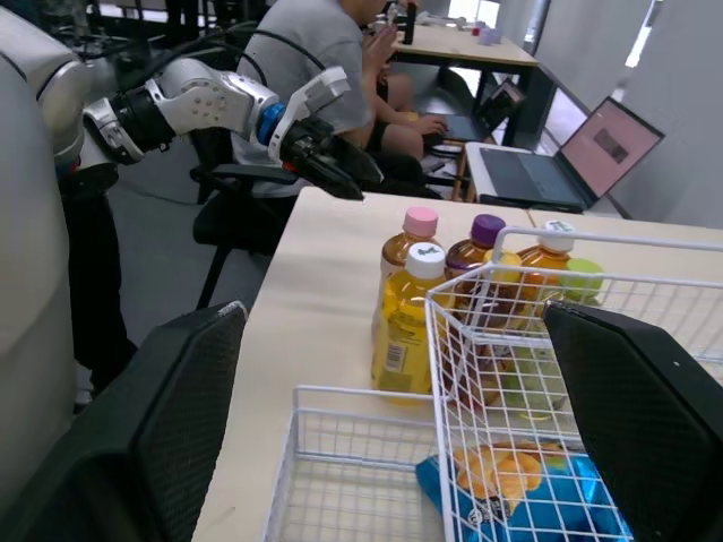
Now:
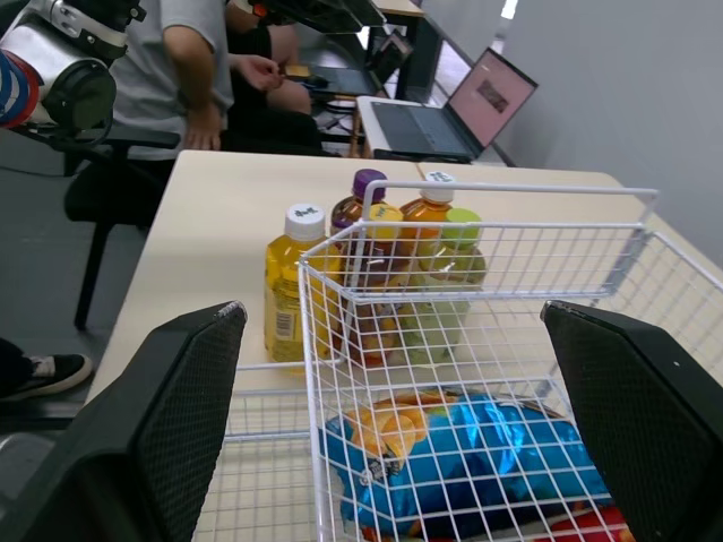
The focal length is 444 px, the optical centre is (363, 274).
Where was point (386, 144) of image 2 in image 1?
[492, 189]
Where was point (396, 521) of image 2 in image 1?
out of view
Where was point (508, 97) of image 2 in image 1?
[628, 147]
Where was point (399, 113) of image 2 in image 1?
[508, 160]
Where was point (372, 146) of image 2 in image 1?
[478, 191]
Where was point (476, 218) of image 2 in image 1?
[600, 270]
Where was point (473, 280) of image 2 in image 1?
hidden
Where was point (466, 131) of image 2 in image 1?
[579, 181]
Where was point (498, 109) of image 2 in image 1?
[616, 159]
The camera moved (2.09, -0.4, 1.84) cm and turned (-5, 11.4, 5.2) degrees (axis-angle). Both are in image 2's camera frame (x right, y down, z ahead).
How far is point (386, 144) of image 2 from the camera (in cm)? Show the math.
In image 1: (492, 189)
Lens distortion: small
With the camera's turn undone = (492, 189) rotated by (5, -11.4, -5.2) degrees = (392, 144)
Parallax in x = 392 − 386 = 6 px, too small to triangulate
Depth by eye ≈ 102.9 cm
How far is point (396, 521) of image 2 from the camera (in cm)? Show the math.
In image 1: out of view, so can't triangulate
Depth by eye ≈ 23.8 cm
